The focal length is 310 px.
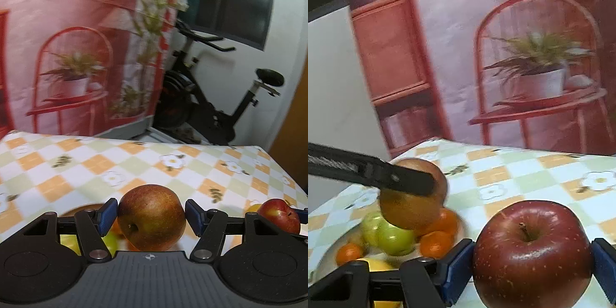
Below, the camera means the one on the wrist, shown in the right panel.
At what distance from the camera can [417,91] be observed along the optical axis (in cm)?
91.2

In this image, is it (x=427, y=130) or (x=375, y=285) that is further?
(x=427, y=130)

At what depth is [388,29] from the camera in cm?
84.3

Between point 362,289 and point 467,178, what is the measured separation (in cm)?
43.3

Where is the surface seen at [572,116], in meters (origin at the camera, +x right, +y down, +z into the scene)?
(0.356, -0.124, 0.963)

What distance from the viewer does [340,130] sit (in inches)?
49.67

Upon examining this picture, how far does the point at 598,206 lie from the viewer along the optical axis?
340mm

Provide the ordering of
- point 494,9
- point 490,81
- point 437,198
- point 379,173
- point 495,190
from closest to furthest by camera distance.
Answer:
point 379,173
point 437,198
point 495,190
point 494,9
point 490,81

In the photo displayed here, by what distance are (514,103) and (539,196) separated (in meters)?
0.587

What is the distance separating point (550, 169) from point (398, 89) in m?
0.592

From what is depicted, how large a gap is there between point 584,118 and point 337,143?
3.274ft

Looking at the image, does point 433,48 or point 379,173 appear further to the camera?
point 433,48

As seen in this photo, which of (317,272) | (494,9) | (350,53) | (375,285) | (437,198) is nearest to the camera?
(375,285)

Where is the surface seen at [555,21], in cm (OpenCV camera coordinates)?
(26.8, -40.6, 85.7)

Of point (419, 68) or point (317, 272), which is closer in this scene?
point (317, 272)

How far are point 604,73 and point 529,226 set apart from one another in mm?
943

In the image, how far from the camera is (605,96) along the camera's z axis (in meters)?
0.944

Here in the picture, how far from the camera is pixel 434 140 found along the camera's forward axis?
75.9 centimetres

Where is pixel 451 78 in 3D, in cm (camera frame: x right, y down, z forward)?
(-3.5, -22.1, 90.8)

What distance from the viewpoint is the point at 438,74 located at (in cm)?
90.1

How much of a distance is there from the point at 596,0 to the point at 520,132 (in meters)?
0.497

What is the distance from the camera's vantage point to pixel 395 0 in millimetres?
815

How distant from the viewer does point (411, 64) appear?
34.79 inches
